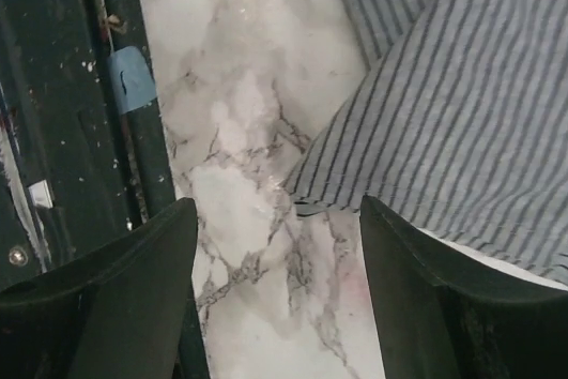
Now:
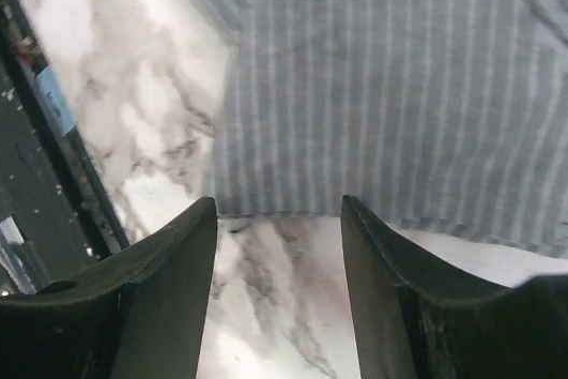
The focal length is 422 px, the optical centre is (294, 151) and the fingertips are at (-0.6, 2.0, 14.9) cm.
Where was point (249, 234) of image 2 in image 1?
[304, 231]
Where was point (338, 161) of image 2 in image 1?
[417, 178]
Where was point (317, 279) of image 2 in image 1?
[353, 276]
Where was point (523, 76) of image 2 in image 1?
[564, 148]
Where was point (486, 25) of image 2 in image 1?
[550, 106]
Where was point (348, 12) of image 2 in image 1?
[464, 71]
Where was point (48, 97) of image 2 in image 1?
[120, 75]
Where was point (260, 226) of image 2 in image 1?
[316, 226]
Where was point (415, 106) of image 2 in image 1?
[487, 150]
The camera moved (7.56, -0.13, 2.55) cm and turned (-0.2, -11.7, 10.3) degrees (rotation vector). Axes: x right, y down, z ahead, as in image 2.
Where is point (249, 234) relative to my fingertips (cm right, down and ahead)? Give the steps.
Same point in image 1: (304, 231)
Lens distortion: small
Without the rotation = (304, 231) rotated by (0.2, 11.7, -10.3) degrees = (406, 221)
Parallax in x = 406 - 249 = 157 px
Pixels from centre = 406 - 294 = 112 px
Depth = (focal length * move right - pixels from centre * move ahead) / parallax = (422 * 7.56 - 112 * 2.55) / 157 = (3190.32 - 285.6) / 157 = 2904.72 / 157 = 18.5 cm
Right of the camera = (x - centre x) * depth / focal length = (249 - 294) * 18.5 / 422 = -2.0 cm
Down from the camera = (y - centre y) * depth / focal length = (234 - 151) * 18.5 / 422 = 3.6 cm
From the fingertips = (right, down, depth) - fingertips = (-2.0, 3.6, 18.5) - (-0.6, 2.0, 14.9) = (-1.4, 1.6, 3.6) cm
Between the fingers? no
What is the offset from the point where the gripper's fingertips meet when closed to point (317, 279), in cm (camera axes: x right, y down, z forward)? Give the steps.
Same point in image 1: (353, 276)
Lens distortion: small
Without the rotation = (353, 276) rotated by (0.2, 11.7, -10.3) degrees = (467, 260)
Parallax in x = 467 - 317 = 150 px
Pixels from centre = 467 - 294 = 173 px
Depth = (focal length * move right - pixels from centre * move ahead) / parallax = (422 * 7.56 - 173 * 2.55) / 150 = (3190.32 - 441.15) / 150 = 2749.17 / 150 = 18.3 cm
Right of the camera = (x - centre x) * depth / focal length = (317 - 294) * 18.3 / 422 = 1.0 cm
Down from the camera = (y - centre y) * depth / focal length = (279 - 151) * 18.3 / 422 = 5.6 cm
From the fingertips = (right, down, depth) - fingertips = (1.0, 5.6, 18.3) - (-0.6, 2.0, 14.9) = (1.6, 3.6, 3.4) cm
Between the fingers? no
